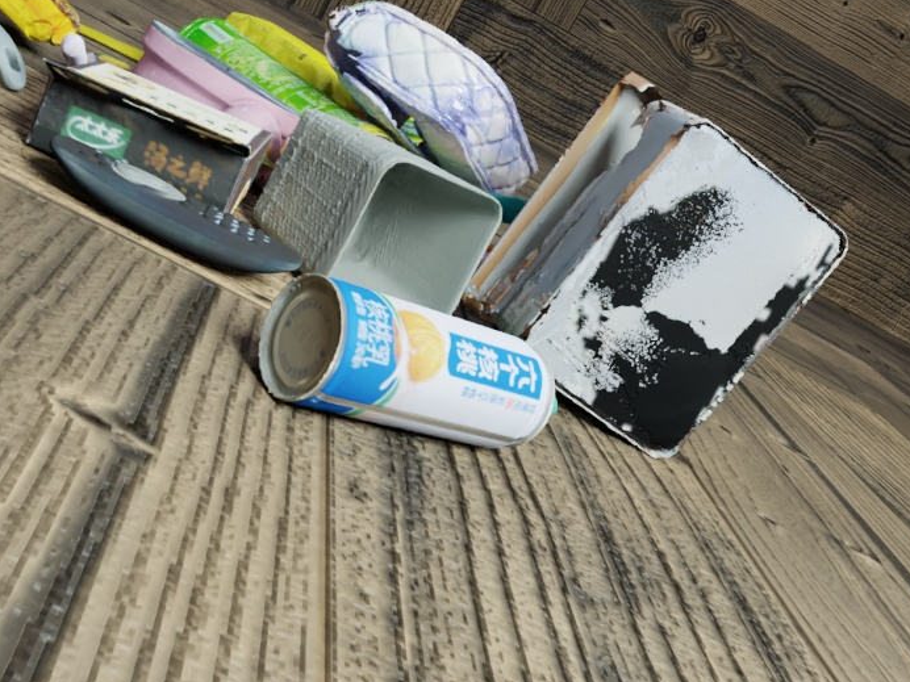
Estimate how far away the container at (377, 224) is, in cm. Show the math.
Endpoints: (274, 168), (475, 270)
True size ~ 13.1 cm
Size in the image = sqrt((475 - 274)**2 + (270 - 168)**2) = 225 px
Focal length ~ 1210 px
Distance = focal length * true size / size in the image = 1210 * 13.1 / 225 = 70.4 cm
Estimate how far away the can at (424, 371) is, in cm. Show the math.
Endpoints: (261, 327), (555, 401)
True size ~ 13.2 cm
Size in the image = sqrt((555 - 261)**2 + (401 - 327)**2) = 303 px
Distance = focal length * true size / size in the image = 1210 * 13.2 / 303 = 52.7 cm
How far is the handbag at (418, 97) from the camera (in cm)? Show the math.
Endpoints: (327, 20), (537, 167)
True size ~ 19.3 cm
Size in the image = sqrt((537 - 327)**2 + (167 - 20)**2) = 256 px
Distance = focal length * true size / size in the image = 1210 * 19.3 / 256 = 91.2 cm
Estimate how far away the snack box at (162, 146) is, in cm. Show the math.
Endpoints: (41, 98), (259, 169)
True size ~ 12.6 cm
Size in the image = sqrt((259 - 41)**2 + (169 - 98)**2) = 229 px
Distance = focal length * true size / size in the image = 1210 * 12.6 / 229 = 66.6 cm
